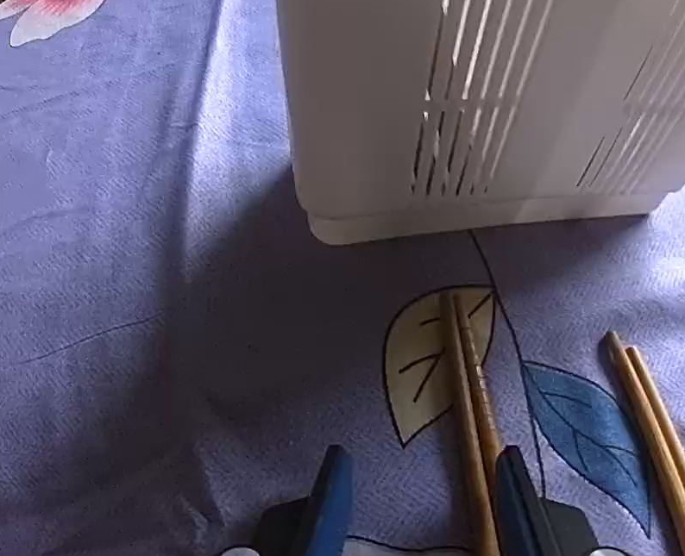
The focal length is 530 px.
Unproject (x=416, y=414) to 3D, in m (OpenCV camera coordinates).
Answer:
(0.020, 0.037, 0.139)

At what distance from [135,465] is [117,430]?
0.012 metres

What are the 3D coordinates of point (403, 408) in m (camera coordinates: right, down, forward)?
(0.016, 0.035, 0.140)

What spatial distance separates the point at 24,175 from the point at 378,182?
0.153m

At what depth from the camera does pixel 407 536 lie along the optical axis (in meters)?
0.122

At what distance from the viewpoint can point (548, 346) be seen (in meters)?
0.148

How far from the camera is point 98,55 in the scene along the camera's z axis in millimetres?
233

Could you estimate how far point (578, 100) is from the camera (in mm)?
118

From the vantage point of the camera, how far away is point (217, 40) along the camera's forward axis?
0.229 m

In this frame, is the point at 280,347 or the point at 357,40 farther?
the point at 280,347

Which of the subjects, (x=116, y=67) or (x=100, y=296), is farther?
(x=116, y=67)

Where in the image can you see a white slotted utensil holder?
[539,1]

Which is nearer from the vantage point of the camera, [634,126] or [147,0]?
[634,126]

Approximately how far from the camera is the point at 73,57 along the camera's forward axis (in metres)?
0.234

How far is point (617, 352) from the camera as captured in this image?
0.477 feet

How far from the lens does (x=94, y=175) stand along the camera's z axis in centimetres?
18.8

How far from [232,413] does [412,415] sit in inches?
1.94

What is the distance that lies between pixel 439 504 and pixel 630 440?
60 millimetres
